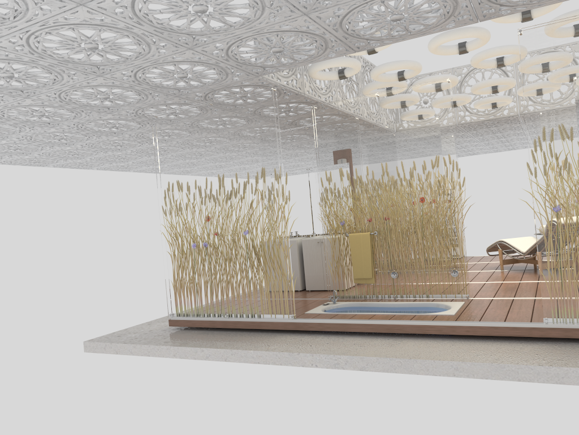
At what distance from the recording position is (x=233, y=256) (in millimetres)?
5915

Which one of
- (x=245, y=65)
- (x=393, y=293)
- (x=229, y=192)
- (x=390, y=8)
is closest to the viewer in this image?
(x=390, y=8)

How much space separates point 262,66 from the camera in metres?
5.45

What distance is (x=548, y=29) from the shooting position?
431 cm

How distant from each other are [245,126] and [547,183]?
3.18 meters

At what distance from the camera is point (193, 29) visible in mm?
4291

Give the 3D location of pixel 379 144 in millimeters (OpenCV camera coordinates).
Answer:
(1138, -924, 6328)

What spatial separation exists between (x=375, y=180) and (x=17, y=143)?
6.12 metres

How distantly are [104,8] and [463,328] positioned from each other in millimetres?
4123

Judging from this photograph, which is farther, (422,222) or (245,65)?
(422,222)

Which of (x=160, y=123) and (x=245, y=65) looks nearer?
(x=245, y=65)

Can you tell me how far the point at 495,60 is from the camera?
704 cm

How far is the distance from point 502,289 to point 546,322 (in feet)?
6.64

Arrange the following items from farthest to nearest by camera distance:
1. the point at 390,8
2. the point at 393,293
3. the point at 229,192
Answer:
the point at 393,293, the point at 229,192, the point at 390,8

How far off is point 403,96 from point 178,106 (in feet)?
9.91

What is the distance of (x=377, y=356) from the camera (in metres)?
4.45

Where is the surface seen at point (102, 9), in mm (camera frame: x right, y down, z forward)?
(-1399, -1551, 3742)

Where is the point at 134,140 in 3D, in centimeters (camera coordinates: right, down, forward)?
(-283, -140, 916)

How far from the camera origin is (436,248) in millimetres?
6046

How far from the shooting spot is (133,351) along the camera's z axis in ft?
19.0

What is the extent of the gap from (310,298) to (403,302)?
1.46 m

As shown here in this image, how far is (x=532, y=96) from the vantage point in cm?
439

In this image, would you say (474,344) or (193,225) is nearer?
(474,344)
